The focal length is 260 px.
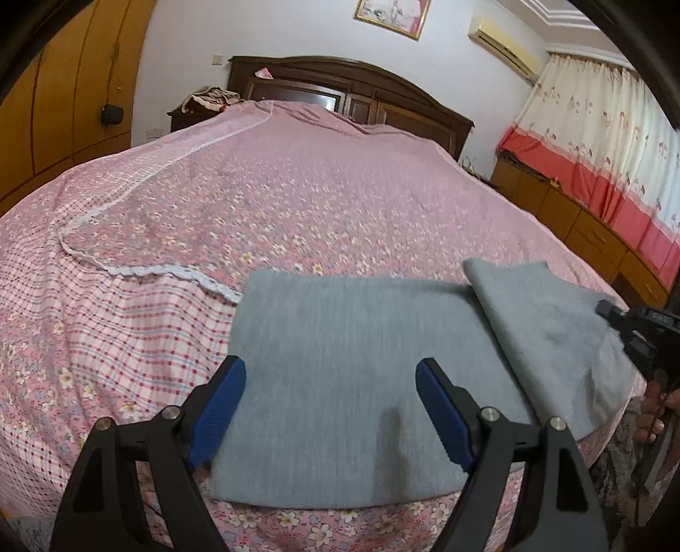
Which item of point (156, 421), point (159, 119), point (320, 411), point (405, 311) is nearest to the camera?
point (156, 421)

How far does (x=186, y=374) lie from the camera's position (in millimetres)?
125

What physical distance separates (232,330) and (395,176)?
607mm

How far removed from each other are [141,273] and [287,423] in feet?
0.51

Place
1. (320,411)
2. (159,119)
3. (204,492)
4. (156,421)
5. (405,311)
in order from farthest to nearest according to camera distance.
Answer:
(159,119) → (405,311) → (320,411) → (204,492) → (156,421)

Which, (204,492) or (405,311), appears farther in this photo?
(405,311)

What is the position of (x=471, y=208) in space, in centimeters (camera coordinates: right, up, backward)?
(37.8, 21.3, -60.6)

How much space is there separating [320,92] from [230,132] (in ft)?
5.17

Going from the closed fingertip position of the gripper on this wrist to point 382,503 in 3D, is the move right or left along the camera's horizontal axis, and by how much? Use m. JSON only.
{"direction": "right", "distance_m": 0.027}

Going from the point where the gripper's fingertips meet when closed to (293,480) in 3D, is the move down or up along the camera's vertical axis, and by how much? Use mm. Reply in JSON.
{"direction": "down", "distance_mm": 58}

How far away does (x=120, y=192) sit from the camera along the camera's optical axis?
10.44 inches

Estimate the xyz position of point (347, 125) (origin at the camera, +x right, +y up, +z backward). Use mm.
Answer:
(117, 1092, -1514)

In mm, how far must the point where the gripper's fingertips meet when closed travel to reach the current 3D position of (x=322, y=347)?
34

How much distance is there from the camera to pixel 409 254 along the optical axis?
300mm

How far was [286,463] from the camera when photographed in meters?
0.11

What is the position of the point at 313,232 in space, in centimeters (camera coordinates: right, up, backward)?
(-1.7, 6.1, -28.1)

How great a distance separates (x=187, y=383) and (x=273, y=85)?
2348 millimetres

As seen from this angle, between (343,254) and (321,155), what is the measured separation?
478mm

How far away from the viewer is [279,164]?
477 millimetres

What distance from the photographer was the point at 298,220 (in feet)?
0.97

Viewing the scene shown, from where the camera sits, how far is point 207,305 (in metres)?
0.16

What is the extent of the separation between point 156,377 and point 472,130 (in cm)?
311.1

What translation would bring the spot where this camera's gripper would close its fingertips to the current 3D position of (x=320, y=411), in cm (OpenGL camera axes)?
(-0.5, -3.2, -0.2)

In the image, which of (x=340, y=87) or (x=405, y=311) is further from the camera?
(x=340, y=87)

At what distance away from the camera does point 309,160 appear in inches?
21.52

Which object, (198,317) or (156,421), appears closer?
(156,421)

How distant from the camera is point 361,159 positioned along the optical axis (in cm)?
70.6
